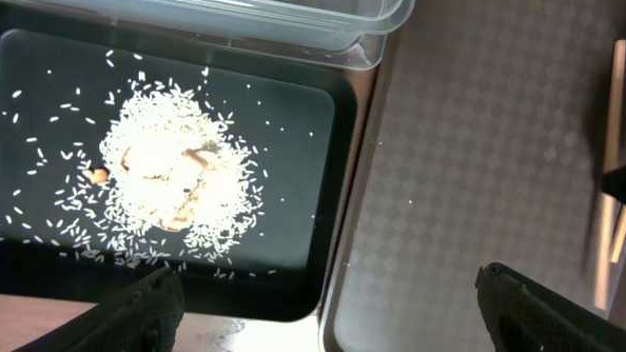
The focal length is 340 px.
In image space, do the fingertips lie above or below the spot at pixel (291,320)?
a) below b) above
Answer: b) above
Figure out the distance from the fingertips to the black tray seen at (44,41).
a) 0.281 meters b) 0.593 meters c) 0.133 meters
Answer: a) 0.281 meters
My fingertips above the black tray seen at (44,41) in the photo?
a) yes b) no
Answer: b) no
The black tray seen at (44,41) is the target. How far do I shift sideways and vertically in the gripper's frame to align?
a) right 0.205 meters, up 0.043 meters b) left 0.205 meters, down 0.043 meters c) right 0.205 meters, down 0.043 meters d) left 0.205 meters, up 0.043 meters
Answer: d) left 0.205 meters, up 0.043 meters
